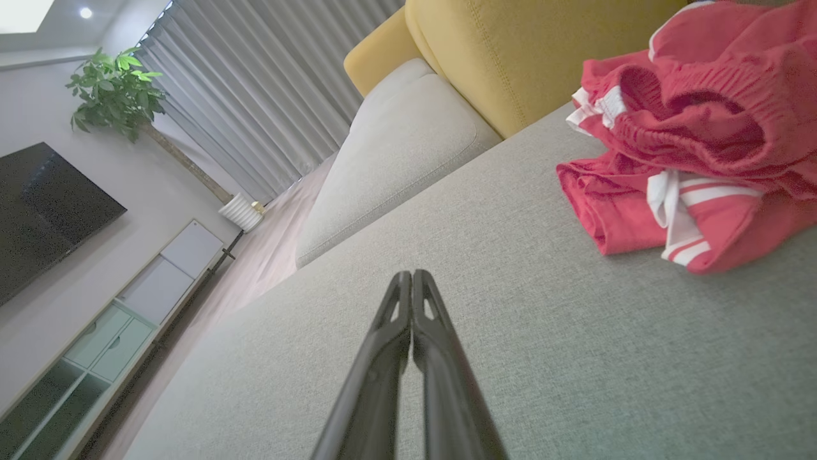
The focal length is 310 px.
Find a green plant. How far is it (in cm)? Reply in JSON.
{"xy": [115, 89], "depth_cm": 257.6}
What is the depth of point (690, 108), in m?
0.161
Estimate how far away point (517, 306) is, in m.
0.223
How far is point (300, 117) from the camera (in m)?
3.628
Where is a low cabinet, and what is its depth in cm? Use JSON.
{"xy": [128, 307], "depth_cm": 201.9}
